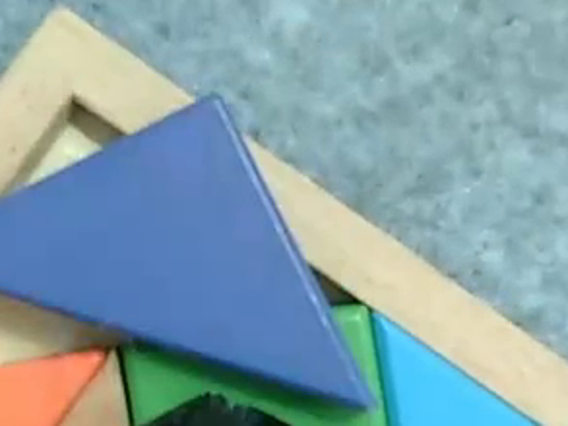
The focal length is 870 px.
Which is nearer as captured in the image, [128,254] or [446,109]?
[128,254]

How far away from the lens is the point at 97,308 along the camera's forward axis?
0.114m

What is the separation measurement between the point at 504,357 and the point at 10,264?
0.069 metres

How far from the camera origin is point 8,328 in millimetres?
128

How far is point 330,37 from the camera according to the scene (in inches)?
5.25

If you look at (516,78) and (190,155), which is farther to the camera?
(516,78)

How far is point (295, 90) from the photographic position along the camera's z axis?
13.3 centimetres

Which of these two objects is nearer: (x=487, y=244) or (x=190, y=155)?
(x=190, y=155)

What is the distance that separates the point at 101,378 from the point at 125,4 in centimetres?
5.6

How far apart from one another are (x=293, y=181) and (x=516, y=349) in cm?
4.0

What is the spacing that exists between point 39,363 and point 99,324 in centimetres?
1.4

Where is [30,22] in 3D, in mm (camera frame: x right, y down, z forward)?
(-38, -28, 132)

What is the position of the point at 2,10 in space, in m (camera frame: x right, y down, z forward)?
(-0.042, -0.030, 0.132)

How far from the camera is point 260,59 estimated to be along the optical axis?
13.3 centimetres

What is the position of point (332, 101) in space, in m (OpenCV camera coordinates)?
(0.007, -0.017, 0.133)

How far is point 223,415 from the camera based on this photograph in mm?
114

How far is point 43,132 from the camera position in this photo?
12.3cm

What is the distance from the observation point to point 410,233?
132mm

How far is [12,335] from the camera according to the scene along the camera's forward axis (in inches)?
5.02

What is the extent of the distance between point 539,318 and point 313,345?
40 millimetres
